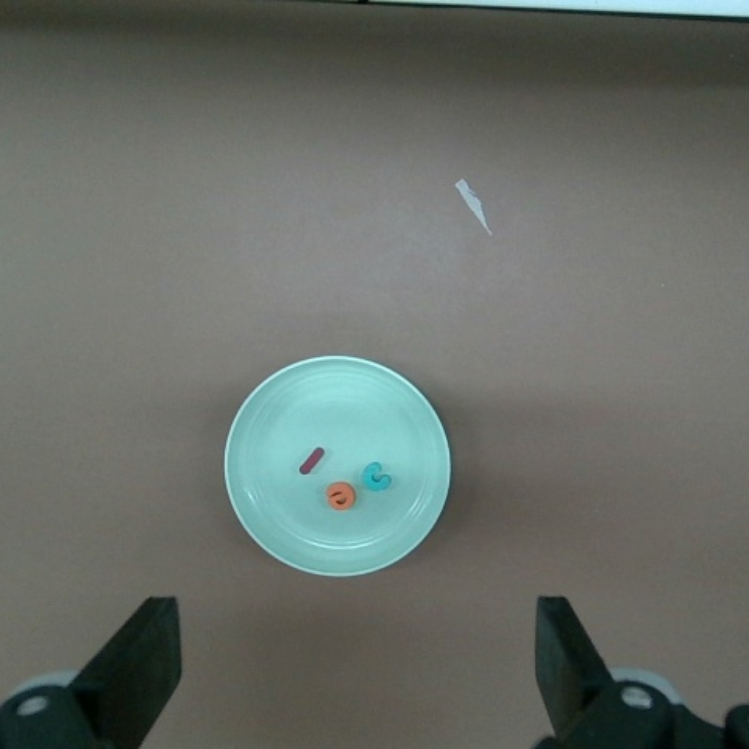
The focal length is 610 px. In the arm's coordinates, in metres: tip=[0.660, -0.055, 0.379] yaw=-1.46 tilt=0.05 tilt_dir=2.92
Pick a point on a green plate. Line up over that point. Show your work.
Green plate: pixel (350, 406)
Where the gripper would land: (393, 394)
Offset right in the image ≈ -0.038 m
Offset up in the image ≈ -0.011 m
Image right, in the arm's axes = (cos(yaw), sin(yaw)) = (cos(-1.46), sin(-1.46)) = (0.111, -0.994)
Image up, in the arm's axes = (-sin(yaw), cos(yaw)) = (0.994, 0.111)
Move = offset right · image right + offset up · image up = -0.038 · (0.111, -0.994) + (-0.011) · (0.994, 0.111) = (-0.015, 0.037) m
New position = tip + move = (0.660, -0.055) + (-0.015, 0.037) = (0.645, -0.018) m
Distance to move = √((-0.015)² + 0.037²) = 0.040 m
Lined up before the move (within 0.02 m)? 0.040 ≥ 0.02, so no
